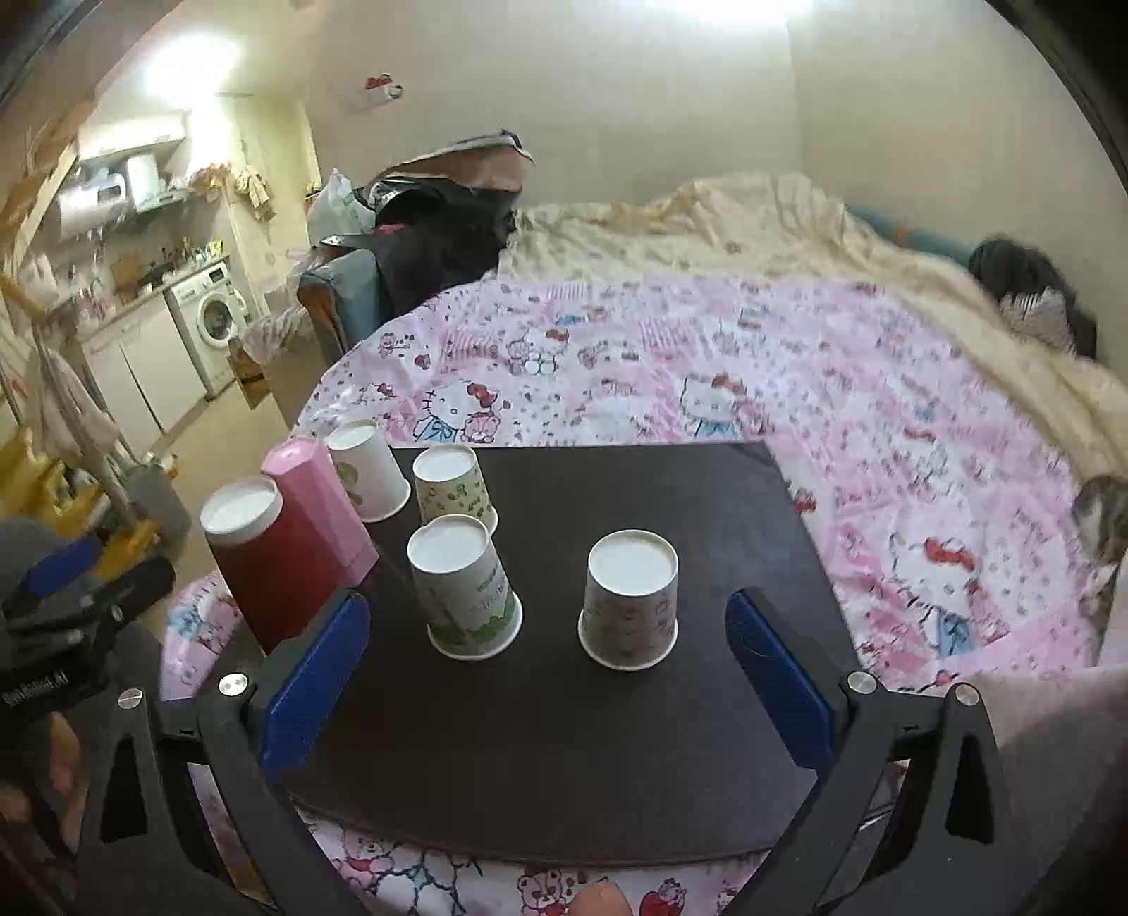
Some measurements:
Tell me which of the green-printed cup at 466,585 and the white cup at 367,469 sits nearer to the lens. The green-printed cup
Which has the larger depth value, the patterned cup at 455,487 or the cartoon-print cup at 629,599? The patterned cup
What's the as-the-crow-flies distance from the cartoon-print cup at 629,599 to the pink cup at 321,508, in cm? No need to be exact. 22 centimetres
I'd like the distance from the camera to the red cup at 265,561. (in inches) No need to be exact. 9 inches
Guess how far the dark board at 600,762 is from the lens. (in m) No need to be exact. 0.21 metres
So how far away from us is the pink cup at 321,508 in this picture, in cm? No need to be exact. 29 centimetres
